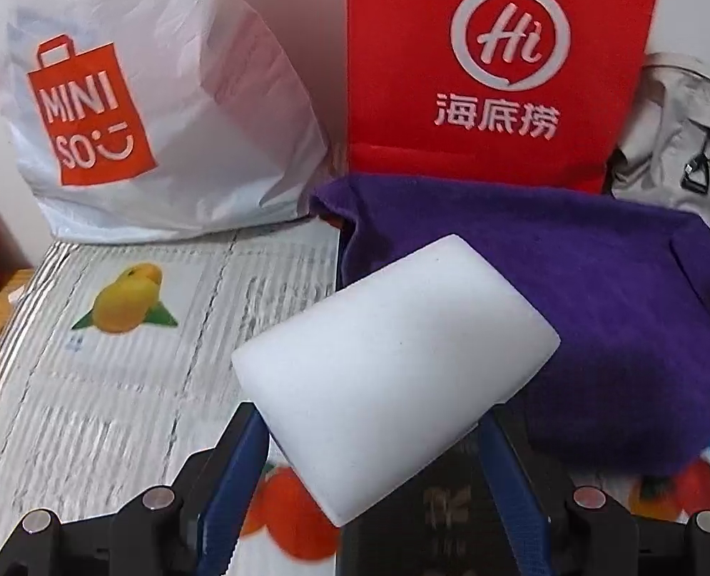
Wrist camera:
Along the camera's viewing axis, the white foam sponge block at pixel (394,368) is 0.108 meters out.
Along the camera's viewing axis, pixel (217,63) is 0.215 meters out.
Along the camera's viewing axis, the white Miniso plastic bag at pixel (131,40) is 0.186 meters out.
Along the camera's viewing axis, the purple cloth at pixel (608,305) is 0.292 meters out.
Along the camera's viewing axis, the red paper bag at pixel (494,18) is 0.247 meters out.
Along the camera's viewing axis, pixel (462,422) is 0.103 meters out.
